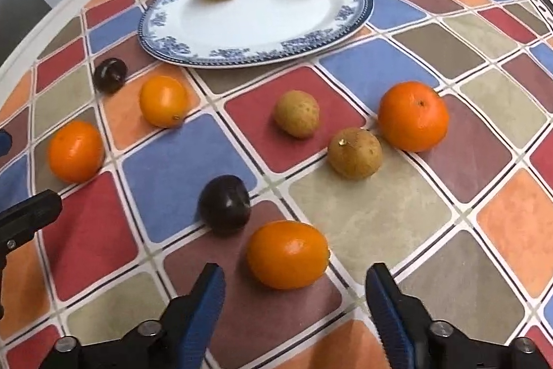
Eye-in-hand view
Where the blue-and-white plate at (269, 23) currently is, that's where the dark fruit at (225, 209) should go; what's the move in the camera's left/right, up/down and forward/back directions?
Right: 1.0 cm, up: 14.8 cm and forward: 9.5 cm.
Would you say the dark fruit at (225, 209) is narrower than 4.1 cm?
Yes.
